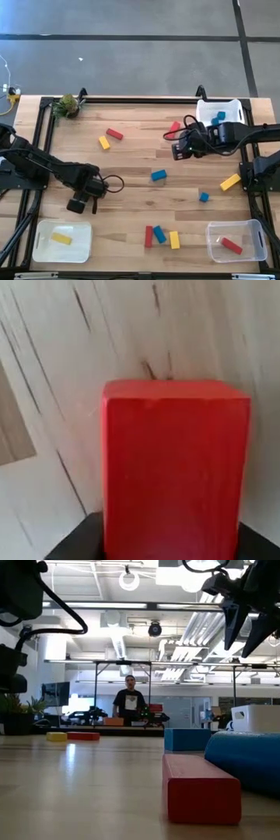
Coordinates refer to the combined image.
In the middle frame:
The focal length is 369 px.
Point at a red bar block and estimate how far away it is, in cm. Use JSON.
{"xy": [176, 511], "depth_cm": 7.6}
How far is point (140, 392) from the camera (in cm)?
7.4
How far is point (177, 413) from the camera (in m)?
0.070
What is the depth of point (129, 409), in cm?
7.0
